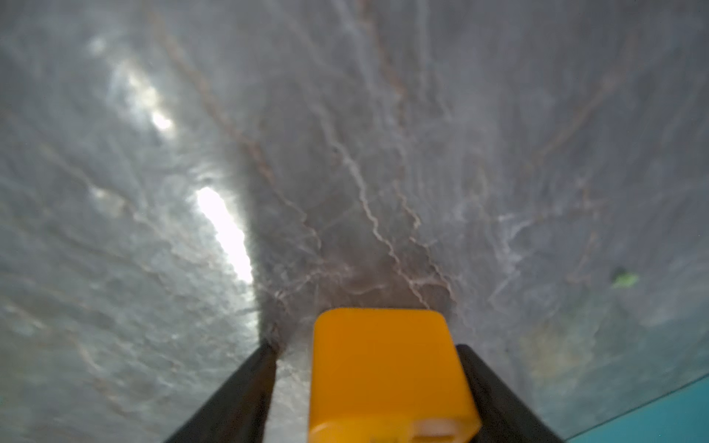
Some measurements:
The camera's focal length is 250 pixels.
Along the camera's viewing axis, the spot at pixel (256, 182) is 0.06 meters out.
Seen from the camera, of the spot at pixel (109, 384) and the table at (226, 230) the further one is the spot at pixel (109, 384).
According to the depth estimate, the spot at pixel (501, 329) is 0.10 meters from the camera.
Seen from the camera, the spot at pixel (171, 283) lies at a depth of 0.07 meters.
